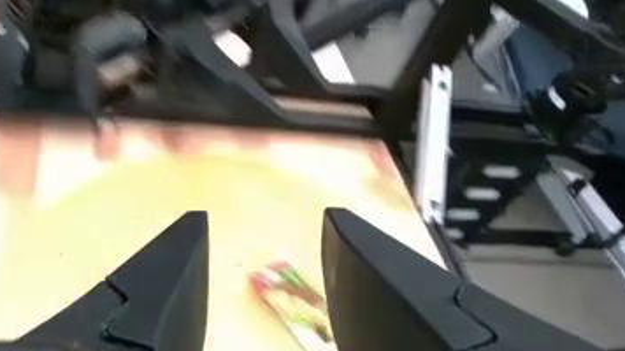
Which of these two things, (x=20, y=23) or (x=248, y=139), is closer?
(x=20, y=23)

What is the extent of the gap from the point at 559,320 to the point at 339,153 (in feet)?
4.80

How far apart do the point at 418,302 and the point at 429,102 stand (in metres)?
0.54

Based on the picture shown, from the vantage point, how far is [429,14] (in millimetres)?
609

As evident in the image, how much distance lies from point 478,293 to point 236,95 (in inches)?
10.52

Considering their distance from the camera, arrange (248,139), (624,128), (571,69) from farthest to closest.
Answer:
(624,128)
(571,69)
(248,139)

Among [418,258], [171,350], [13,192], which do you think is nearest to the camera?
[171,350]

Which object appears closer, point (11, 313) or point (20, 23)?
point (11, 313)

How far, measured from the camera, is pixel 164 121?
0.55m

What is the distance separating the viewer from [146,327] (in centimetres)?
6.2

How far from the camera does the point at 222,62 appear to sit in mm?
321

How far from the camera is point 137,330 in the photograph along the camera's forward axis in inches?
2.39

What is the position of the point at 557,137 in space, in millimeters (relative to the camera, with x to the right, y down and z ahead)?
(297, -48, 755)

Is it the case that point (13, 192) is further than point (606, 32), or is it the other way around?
point (606, 32)

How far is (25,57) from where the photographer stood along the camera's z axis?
18.35 inches

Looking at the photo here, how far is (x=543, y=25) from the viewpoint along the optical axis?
705 millimetres

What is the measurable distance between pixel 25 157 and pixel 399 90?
1.239 feet

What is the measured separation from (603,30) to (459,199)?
25.0 cm

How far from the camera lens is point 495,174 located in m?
0.75

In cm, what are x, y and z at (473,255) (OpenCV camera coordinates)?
(48.4, 24.3, 187.7)

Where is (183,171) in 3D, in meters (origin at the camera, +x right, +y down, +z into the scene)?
(-0.120, -0.004, 0.515)

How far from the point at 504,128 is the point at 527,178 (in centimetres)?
7.9

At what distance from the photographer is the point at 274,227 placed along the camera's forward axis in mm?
509
